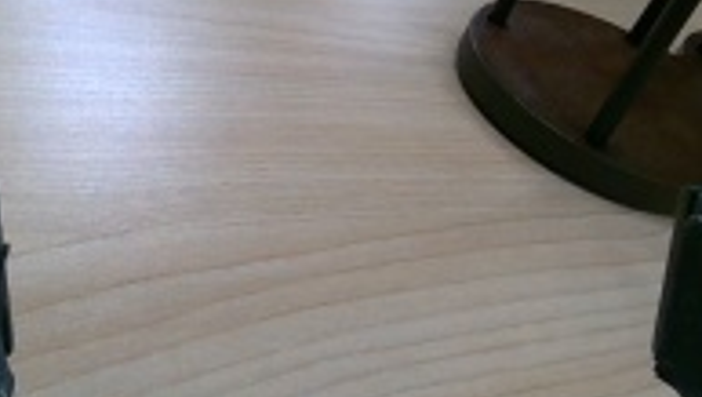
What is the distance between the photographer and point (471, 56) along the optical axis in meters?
0.266

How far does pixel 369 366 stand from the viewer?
16.3cm

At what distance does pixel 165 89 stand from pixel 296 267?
6.7cm

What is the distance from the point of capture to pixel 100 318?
0.481 feet

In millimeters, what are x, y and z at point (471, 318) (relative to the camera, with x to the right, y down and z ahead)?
(27, 28, 186)

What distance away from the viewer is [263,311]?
0.164m

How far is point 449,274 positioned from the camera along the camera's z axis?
19.5 cm

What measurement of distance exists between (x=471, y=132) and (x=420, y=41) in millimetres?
51

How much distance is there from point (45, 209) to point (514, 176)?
0.136 metres

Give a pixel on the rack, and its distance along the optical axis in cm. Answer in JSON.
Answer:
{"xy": [620, 92], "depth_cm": 23.5}

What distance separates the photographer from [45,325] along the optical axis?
141mm

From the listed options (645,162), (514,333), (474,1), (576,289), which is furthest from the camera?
(474,1)

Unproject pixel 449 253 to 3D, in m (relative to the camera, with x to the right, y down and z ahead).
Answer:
(0.024, 0.014, 0.201)

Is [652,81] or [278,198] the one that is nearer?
[278,198]

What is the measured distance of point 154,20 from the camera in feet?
0.765

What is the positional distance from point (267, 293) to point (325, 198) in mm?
39

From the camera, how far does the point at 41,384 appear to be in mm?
132

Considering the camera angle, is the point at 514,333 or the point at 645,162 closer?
the point at 514,333
